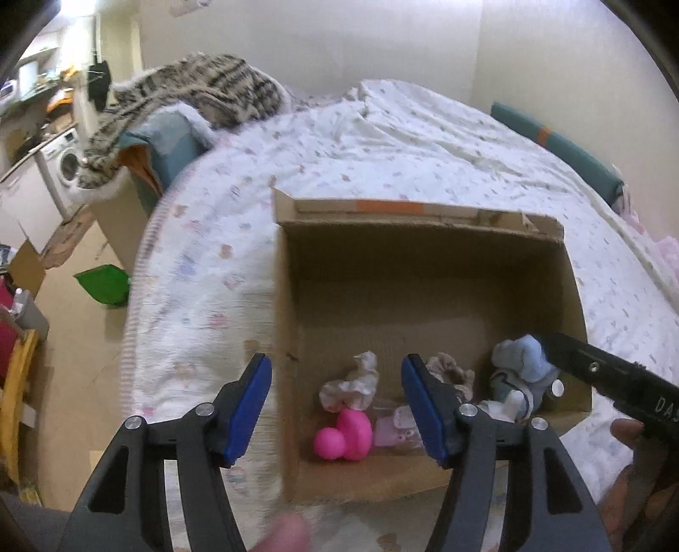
- Determine whether the spot at (163, 131) is positioned farther from the camera than the spot at (442, 369). Write 1 for yes and 0 for no.
- 1
- Work out how far the spot at (366, 336) is from the camera's viewpoint. Tell me briefly.
- It's about 0.253 m away.
- How far is the spot at (442, 369) from the spot at (163, 131)? Tell me briefly.
- About 0.551 m, straight-line.
- What's the depth of the spot at (378, 208) in this frame? Tell me briefly.
- I'd estimate 0.352 m.
- between the spot at (409, 226) and the spot at (504, 102) which is further from camera
Tell me briefly.
- The spot at (504, 102).
- From the camera, how far is the spot at (468, 302)? Tell me briefly.
- Estimated at 0.272 m.
- I'm wondering how far the spot at (468, 302) is from the spot at (366, 336). Tell me briefly.
- Just about 0.126 m.
